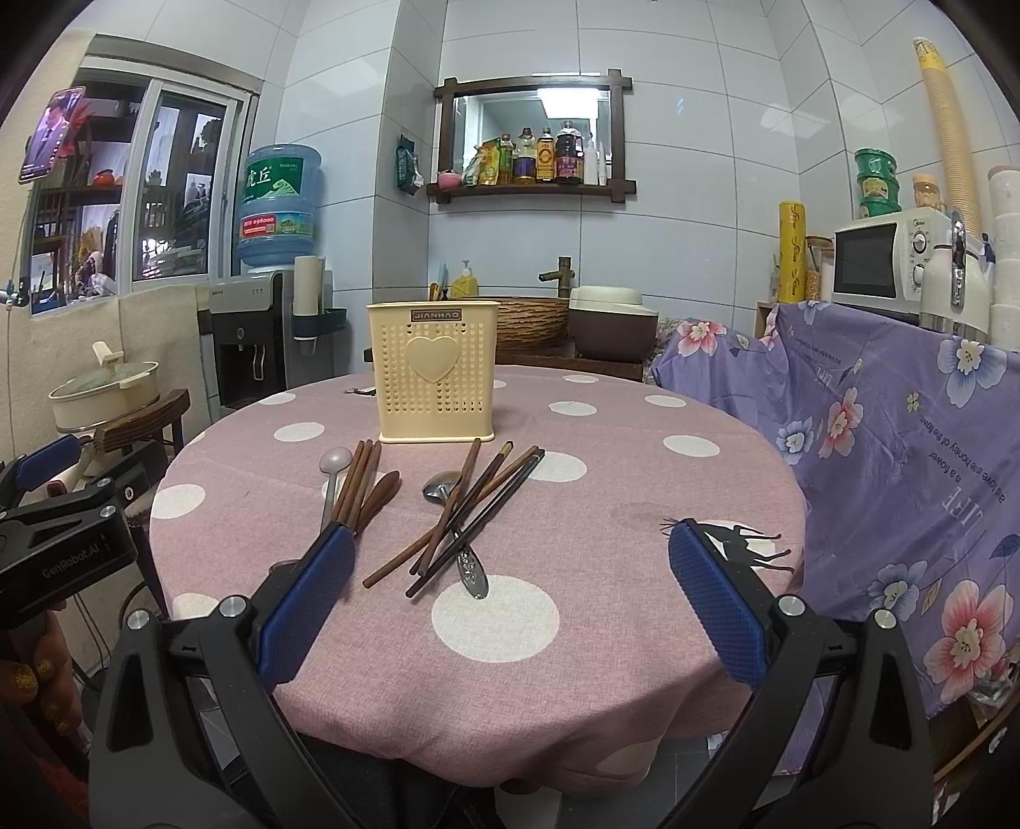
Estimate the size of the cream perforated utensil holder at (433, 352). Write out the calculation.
Actual size ≈ 15.4 cm
Edge pixels: (432, 302), (436, 441)
Size in pixels = √((436 - 432)² + (441 - 302)²) = 139 px
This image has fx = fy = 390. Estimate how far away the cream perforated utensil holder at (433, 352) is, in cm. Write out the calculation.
Depth = focal length · actual size / size in pixels = 390 · 15.4 / 139 = 43.2 cm
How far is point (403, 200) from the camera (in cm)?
118.2
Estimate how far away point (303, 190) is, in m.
0.915
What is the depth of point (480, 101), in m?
1.206
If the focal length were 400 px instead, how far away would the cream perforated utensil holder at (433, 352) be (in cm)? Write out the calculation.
Depth = focal length · actual size / size in pixels = 400 · 15.4 / 139 = 44.3 cm
